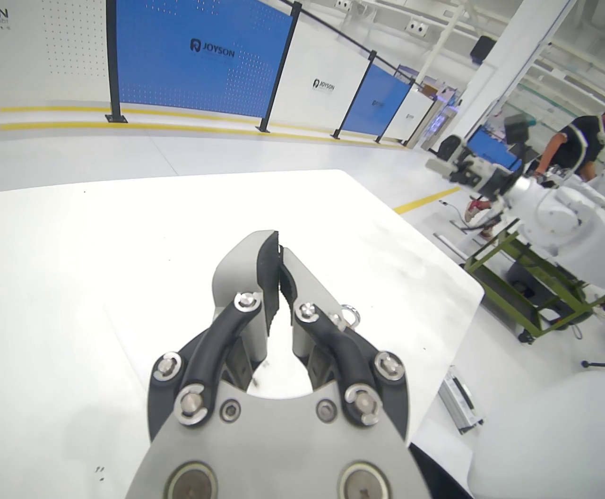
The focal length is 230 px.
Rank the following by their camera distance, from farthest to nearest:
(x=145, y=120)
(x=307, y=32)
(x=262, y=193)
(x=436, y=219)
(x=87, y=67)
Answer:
(x=436, y=219) → (x=307, y=32) → (x=145, y=120) → (x=87, y=67) → (x=262, y=193)

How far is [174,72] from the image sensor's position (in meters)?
1.700

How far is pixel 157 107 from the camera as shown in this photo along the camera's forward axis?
1.803 metres

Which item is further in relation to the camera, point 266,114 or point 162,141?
point 266,114

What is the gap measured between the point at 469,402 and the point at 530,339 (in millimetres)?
1133

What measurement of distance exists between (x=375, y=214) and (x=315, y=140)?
2.598 m

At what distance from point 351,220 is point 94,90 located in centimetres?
205.9

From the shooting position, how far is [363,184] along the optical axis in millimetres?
2553

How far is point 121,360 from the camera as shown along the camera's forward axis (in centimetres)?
23.8

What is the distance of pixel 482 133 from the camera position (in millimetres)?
4218

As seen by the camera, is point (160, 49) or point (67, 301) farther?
point (160, 49)

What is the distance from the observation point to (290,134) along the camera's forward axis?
272.2cm

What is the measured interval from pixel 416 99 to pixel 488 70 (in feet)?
4.249

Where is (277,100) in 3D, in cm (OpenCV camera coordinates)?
(-9.8, -169.0, 246.5)

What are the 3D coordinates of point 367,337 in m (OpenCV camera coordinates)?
(0.135, 0.141, 0.370)

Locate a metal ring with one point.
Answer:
(351, 315)

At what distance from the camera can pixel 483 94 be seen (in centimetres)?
371.5

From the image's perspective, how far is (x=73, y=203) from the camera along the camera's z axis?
0.339m
